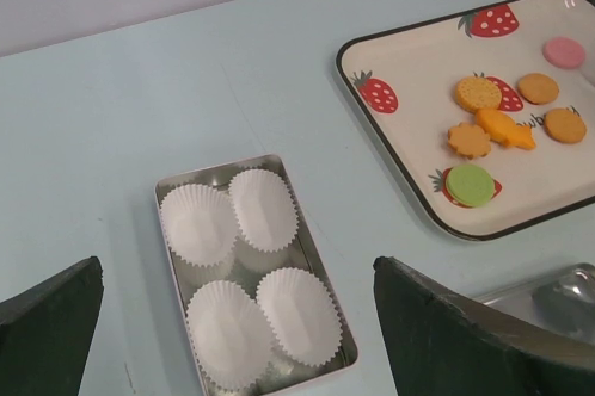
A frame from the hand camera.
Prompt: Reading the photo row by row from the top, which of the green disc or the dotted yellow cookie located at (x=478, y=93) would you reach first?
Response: the dotted yellow cookie

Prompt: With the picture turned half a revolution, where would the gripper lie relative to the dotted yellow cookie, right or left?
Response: right

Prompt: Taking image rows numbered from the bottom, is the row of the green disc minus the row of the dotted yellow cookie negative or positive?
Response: negative

